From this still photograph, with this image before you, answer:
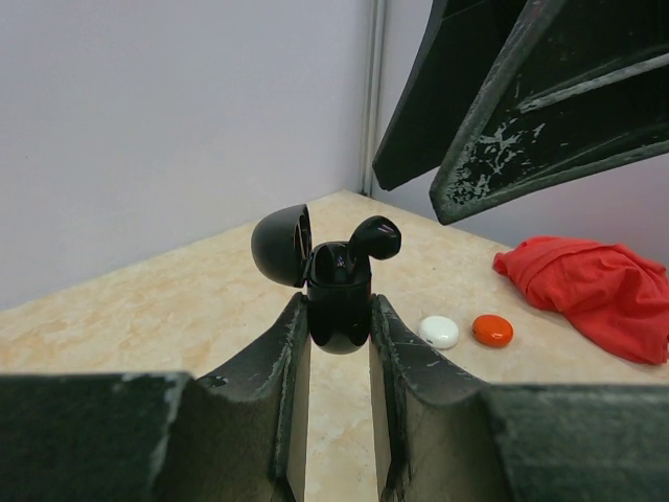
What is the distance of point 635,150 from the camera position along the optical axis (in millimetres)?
110

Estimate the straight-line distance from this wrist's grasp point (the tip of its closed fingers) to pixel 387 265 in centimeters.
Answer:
52.6

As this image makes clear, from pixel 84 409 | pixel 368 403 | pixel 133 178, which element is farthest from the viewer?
pixel 133 178

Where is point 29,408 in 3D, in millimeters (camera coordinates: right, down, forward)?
(-25, 13, 33)

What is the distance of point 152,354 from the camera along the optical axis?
469mm

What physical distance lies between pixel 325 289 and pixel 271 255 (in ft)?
0.062

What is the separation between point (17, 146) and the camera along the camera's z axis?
48.3 cm

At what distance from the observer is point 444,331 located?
495mm

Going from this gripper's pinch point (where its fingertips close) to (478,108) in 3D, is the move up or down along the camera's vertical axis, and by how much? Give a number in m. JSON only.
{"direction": "up", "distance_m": 0.057}

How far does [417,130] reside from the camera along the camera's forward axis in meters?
0.164

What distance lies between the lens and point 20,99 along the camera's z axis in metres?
0.471

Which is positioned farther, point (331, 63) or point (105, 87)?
point (331, 63)

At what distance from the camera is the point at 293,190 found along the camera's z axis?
852 mm

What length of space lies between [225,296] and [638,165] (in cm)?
65.6

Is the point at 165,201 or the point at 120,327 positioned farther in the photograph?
the point at 165,201

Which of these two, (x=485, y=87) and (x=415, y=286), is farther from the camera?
(x=415, y=286)

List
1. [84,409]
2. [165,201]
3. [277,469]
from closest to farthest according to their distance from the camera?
[84,409], [277,469], [165,201]

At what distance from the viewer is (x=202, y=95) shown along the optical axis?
63.2 centimetres

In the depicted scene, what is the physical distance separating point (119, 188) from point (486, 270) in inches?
22.71

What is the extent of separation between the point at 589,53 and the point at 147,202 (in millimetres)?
636

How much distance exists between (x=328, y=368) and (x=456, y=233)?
0.431 m

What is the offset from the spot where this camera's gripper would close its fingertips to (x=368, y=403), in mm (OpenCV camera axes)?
(28, 137, 270)

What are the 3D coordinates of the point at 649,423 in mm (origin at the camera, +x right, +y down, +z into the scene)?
(25, 14, 32)

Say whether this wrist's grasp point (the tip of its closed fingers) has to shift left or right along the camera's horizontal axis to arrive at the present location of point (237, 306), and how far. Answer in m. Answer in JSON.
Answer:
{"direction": "left", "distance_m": 0.139}

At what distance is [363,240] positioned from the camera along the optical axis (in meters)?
0.123

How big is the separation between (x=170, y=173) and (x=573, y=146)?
627mm

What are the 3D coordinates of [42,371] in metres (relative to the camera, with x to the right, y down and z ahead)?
(-0.322, 0.130, 0.437)
